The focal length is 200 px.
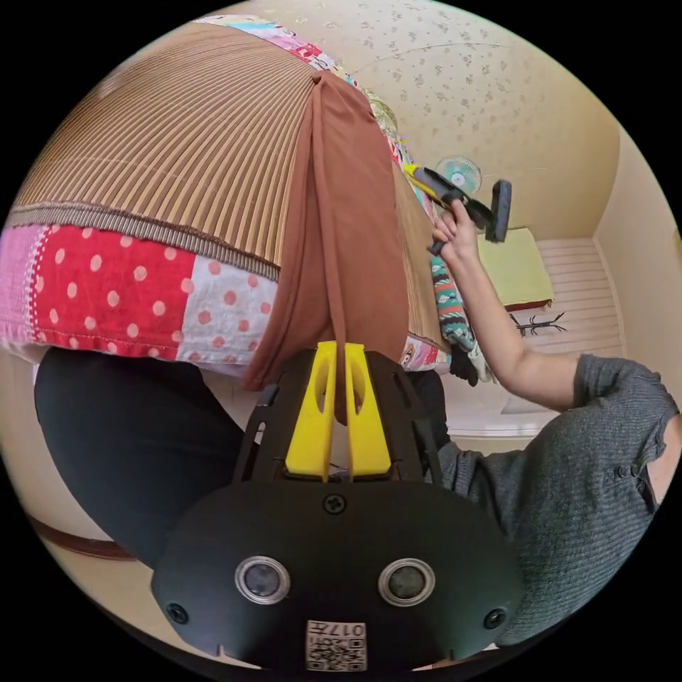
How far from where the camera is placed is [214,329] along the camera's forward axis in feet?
0.425

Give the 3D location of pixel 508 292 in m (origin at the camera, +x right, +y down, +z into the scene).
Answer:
(2.087, -0.711, 1.952)

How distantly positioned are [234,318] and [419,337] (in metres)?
0.439

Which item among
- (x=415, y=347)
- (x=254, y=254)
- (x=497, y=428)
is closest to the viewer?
(x=254, y=254)

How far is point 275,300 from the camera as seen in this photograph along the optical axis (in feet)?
0.520

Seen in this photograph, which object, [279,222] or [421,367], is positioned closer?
[279,222]

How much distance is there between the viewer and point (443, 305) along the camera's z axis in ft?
2.617

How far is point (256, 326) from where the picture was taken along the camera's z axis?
0.155 meters

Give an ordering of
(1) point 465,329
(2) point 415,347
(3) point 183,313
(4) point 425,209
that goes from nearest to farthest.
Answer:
(3) point 183,313, (2) point 415,347, (1) point 465,329, (4) point 425,209

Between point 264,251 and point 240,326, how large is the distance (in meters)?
0.065

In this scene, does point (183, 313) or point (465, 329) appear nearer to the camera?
point (183, 313)

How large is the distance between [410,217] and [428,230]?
0.359 meters

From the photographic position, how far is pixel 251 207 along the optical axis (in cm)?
13.7

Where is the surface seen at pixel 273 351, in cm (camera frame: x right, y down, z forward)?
(-6.2, 0.2, 17.2)

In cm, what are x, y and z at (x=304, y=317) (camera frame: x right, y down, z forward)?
(-3.7, -2.9, 18.4)

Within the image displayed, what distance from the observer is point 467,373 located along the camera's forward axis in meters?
1.037

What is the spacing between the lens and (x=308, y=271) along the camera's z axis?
177 mm

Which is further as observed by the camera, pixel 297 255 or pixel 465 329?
pixel 465 329

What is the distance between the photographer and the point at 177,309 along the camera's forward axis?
4.05 inches

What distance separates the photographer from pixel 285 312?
0.165 metres

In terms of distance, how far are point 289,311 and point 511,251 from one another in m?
3.112

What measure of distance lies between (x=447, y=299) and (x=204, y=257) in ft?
2.918
